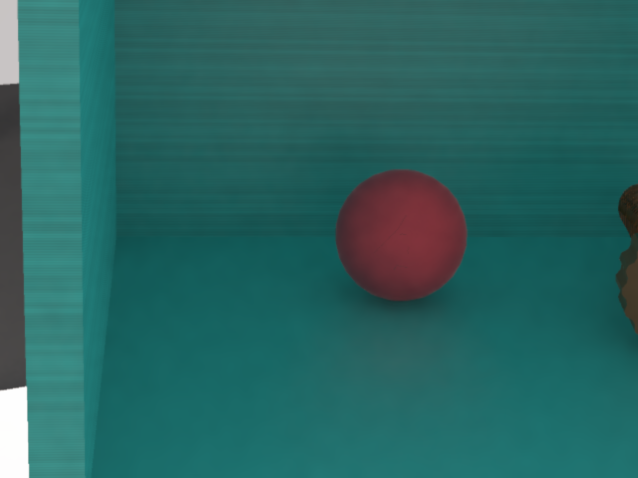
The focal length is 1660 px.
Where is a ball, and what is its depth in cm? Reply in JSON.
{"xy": [401, 235], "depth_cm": 48.2}
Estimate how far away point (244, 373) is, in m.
0.440
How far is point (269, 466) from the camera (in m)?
0.383
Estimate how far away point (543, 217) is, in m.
0.575
